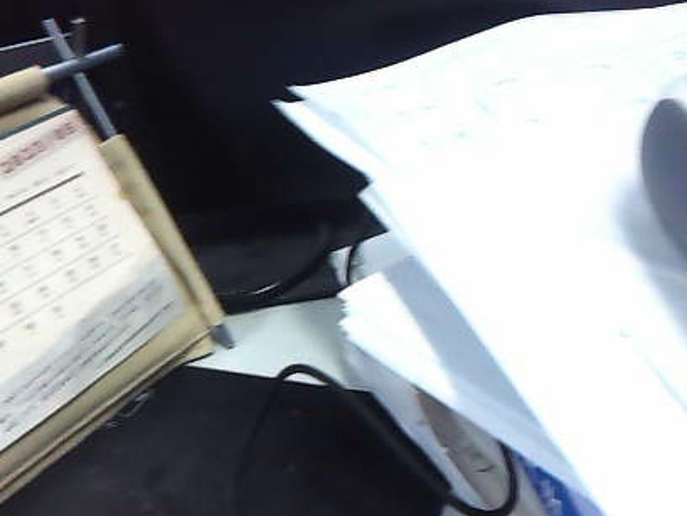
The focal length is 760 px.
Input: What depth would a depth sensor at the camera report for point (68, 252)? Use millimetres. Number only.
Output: 337
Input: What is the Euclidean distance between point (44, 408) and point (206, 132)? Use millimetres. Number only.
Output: 178
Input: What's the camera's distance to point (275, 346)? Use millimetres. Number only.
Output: 393
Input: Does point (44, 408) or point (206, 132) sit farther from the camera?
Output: point (206, 132)
